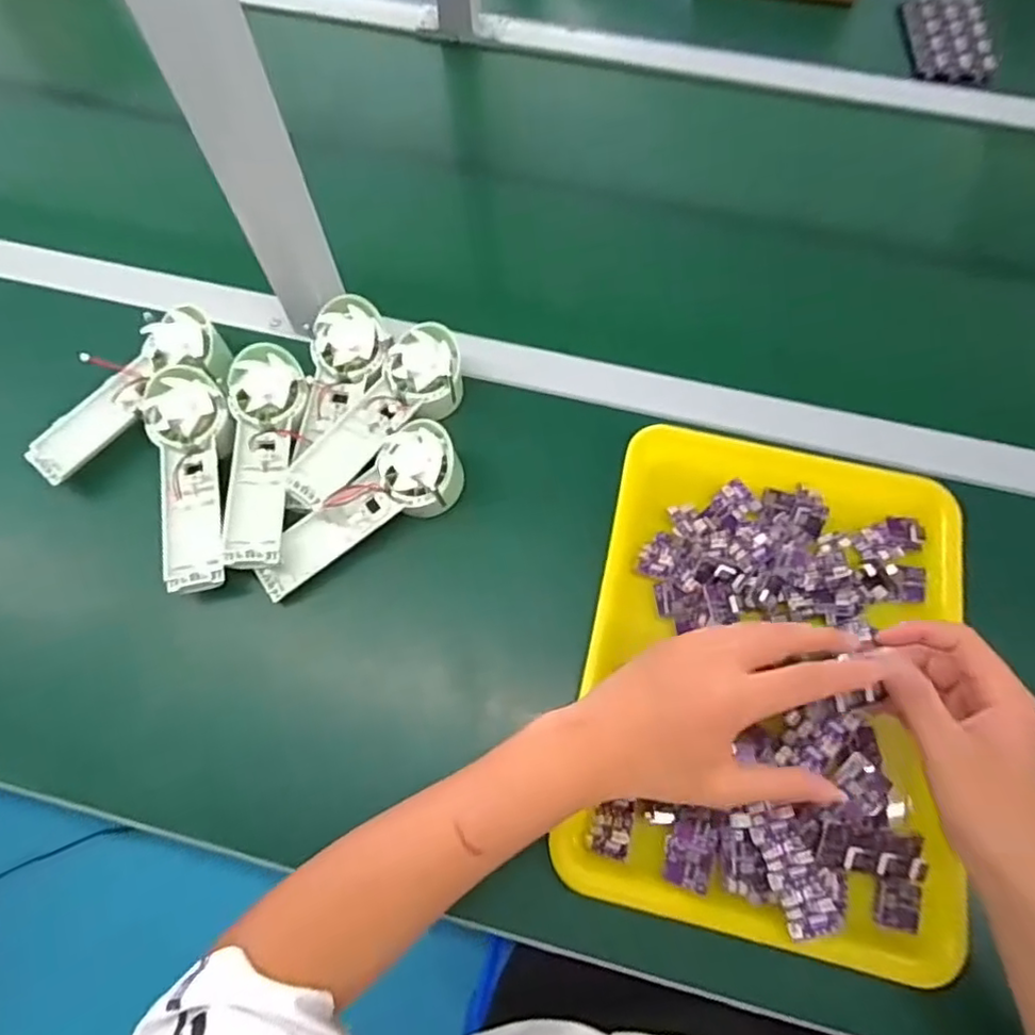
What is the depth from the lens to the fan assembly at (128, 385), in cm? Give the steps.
Opposite edges: (24, 456), (220, 334)
Real size across the line of sight: about 18.8 cm
Size in pixels = sqrt((220 - 24)^2 + (456 - 334)^2) = 231 px
Focal length: about 640 px
Depth = focal length * real size / size in pixels = 640 * 18.8 / 231 = 52.1 cm
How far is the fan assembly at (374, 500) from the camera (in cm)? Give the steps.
Opposite edges: (264, 591), (454, 444)
Real size across the line of sight: about 18.2 cm
Size in pixels = sqrt((454 - 264)^2 + (591 - 444)^2) = 240 px
Depth = focal length * real size / size in pixels = 640 * 18.2 / 240 = 48.5 cm
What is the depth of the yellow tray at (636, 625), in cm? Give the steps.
Opposite edges: (758, 443), (758, 943)
Real size across the line of sight: about 35.5 cm
Size in pixels = 943 - 443 = 500 px
Depth = focal length * real size / size in pixels = 640 * 35.5 / 500 = 45.4 cm
